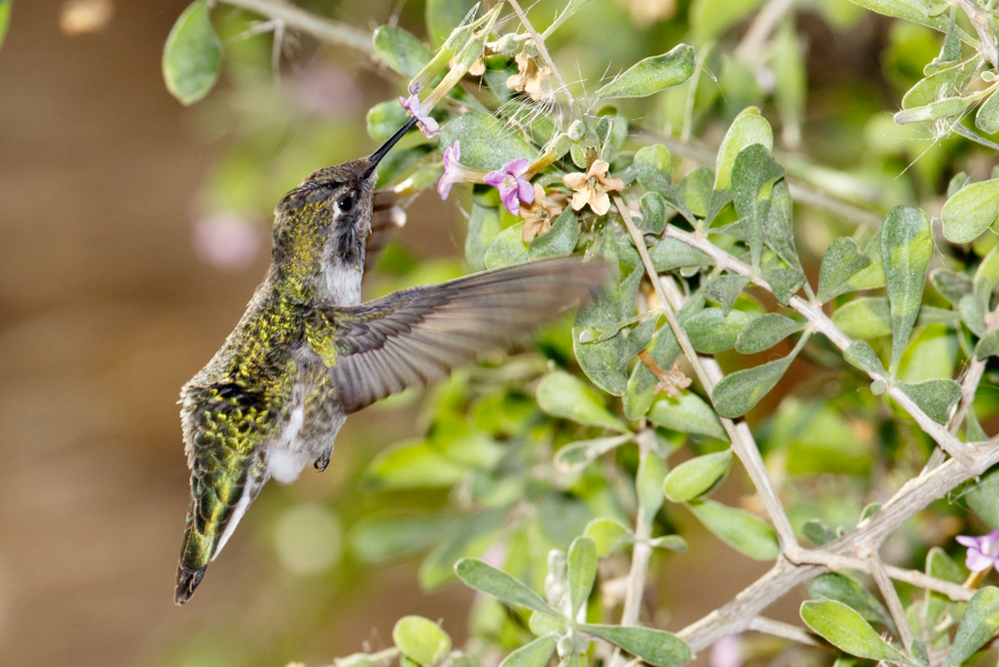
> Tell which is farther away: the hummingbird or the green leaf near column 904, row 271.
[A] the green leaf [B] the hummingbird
[B] the hummingbird
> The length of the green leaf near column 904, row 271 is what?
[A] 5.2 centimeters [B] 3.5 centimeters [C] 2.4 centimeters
[C] 2.4 centimeters
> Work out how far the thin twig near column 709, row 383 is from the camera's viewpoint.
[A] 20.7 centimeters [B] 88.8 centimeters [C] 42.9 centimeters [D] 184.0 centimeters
[A] 20.7 centimeters
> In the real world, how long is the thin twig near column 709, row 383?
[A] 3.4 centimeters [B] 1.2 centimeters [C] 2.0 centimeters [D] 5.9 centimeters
[D] 5.9 centimeters
